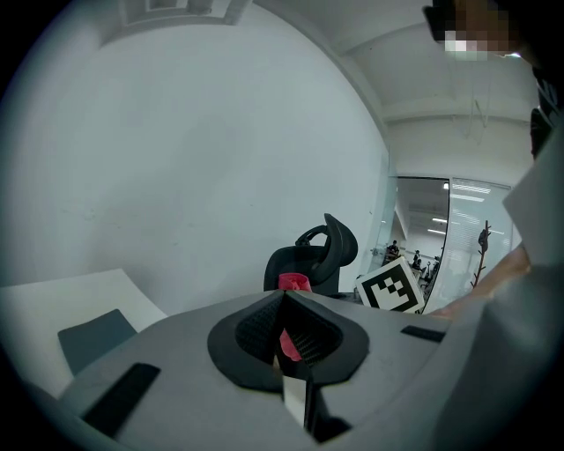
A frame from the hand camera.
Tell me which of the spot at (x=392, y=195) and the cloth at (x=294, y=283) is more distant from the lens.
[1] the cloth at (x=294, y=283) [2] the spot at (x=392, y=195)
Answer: 2
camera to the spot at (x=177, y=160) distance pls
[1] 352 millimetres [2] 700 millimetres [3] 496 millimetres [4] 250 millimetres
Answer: 1
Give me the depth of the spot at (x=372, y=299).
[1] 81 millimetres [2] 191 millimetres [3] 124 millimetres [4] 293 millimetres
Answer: 3
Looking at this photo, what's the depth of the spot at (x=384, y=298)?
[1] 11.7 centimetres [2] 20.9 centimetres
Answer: 1
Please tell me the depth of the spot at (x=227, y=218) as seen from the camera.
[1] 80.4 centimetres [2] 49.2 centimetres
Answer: 2
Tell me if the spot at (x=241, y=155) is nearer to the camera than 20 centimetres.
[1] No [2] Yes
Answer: 1
